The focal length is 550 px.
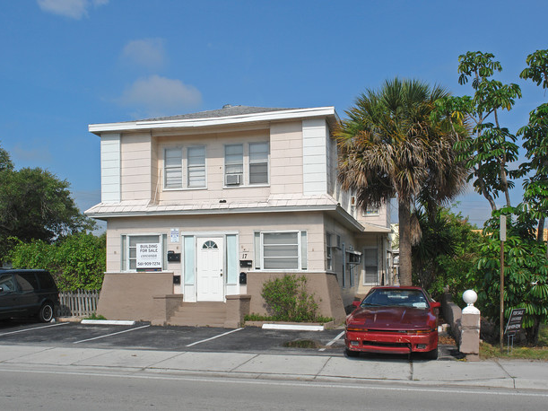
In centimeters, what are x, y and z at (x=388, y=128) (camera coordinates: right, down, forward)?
(336, -225, 1626)

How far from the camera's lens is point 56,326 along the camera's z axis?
1724cm

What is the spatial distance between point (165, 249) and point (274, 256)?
3715mm

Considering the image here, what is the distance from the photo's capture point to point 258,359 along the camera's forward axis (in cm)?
1122

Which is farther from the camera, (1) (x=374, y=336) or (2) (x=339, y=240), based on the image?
(2) (x=339, y=240)

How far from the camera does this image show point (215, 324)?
55.2 feet

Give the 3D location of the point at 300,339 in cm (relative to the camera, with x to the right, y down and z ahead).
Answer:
(68, 337, 1391)

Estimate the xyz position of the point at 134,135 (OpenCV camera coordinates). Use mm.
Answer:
(-4787, -2378, 18888)

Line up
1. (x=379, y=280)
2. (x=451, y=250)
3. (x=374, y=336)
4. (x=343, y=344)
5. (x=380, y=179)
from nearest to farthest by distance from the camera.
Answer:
1. (x=374, y=336)
2. (x=343, y=344)
3. (x=380, y=179)
4. (x=451, y=250)
5. (x=379, y=280)

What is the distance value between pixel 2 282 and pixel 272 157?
914 centimetres

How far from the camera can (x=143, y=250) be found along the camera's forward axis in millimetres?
18377

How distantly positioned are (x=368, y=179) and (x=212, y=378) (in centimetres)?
868

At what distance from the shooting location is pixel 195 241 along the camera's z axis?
1816 cm

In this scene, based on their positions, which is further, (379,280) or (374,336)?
(379,280)

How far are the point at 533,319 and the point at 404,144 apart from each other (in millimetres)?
5942

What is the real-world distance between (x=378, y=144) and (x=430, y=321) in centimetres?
685

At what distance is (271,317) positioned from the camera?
55.5ft

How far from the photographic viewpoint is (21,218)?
95.8ft

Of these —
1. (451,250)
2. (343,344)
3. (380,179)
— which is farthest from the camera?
(451,250)

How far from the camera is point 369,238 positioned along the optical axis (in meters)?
27.0

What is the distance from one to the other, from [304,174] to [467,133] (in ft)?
16.1

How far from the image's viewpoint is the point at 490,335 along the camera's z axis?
14459 millimetres

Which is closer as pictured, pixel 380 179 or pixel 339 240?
pixel 380 179
